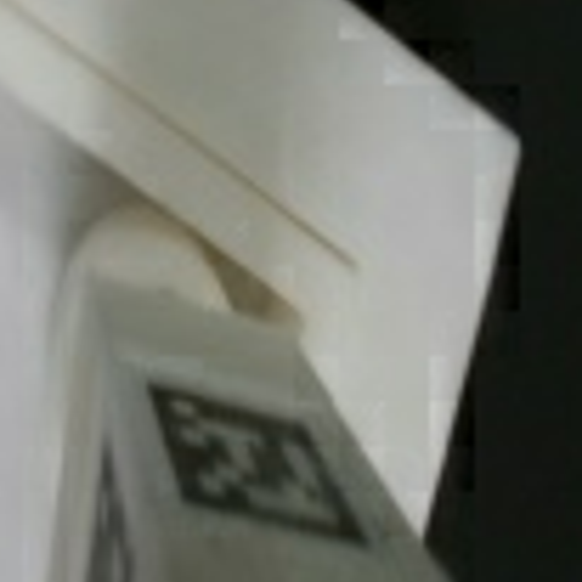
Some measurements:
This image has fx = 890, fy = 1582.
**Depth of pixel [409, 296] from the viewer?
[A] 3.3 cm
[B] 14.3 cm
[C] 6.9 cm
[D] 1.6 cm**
B

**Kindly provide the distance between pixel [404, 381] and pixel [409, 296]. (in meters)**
0.008 m

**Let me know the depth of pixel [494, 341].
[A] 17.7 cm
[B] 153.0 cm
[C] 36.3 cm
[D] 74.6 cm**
A

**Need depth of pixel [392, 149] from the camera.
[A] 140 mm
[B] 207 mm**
A

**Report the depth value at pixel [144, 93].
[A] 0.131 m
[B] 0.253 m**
A

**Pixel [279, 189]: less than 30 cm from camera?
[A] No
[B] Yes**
B

